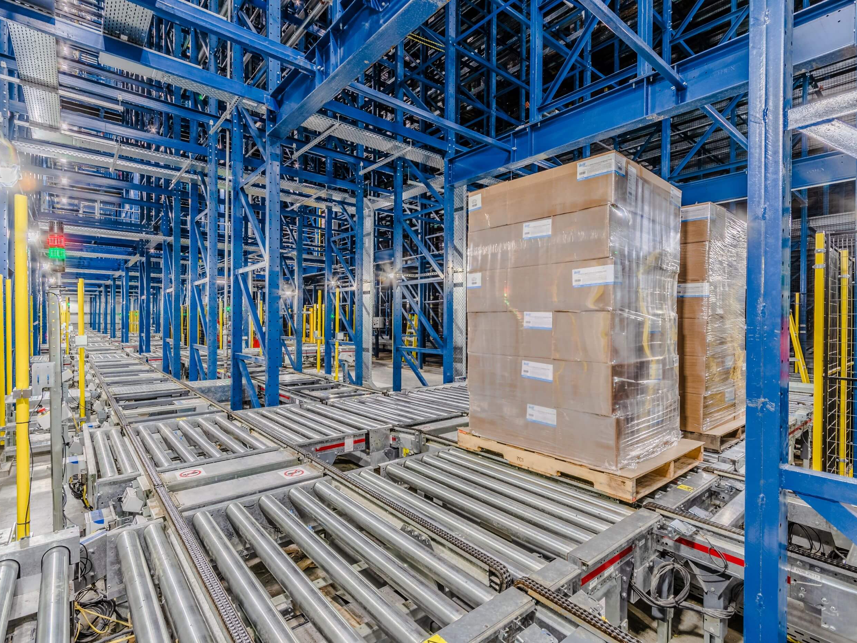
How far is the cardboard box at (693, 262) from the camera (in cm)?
339.6
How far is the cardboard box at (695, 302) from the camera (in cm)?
336.5
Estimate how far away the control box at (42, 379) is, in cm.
288.7
